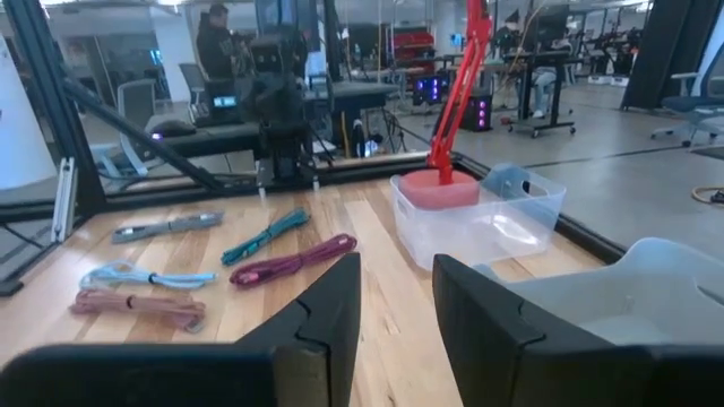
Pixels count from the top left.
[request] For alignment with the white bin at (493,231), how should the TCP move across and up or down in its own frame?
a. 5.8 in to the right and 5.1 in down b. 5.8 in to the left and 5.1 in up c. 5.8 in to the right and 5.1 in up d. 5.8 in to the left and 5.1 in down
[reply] a.
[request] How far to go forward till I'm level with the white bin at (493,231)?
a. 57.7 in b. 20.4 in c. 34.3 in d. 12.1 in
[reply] d.
